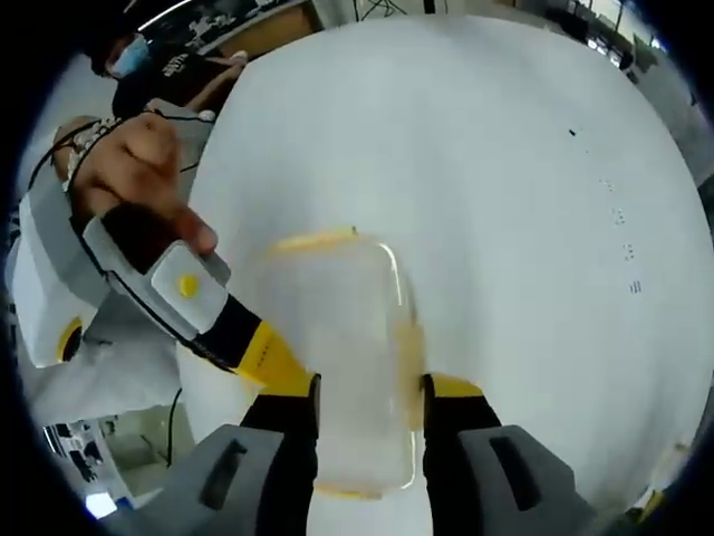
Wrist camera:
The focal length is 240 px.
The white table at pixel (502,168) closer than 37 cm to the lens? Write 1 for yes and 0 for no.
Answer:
1
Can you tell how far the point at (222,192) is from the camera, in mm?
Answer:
It's 278 mm away.
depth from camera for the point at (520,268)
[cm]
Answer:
The camera is 17.7 cm from the point at (520,268).
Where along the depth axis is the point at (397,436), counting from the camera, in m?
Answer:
Its depth is about 0.173 m.
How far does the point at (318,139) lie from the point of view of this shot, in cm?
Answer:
Somewhere near 25.3 cm.
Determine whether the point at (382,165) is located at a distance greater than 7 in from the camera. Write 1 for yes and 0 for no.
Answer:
1
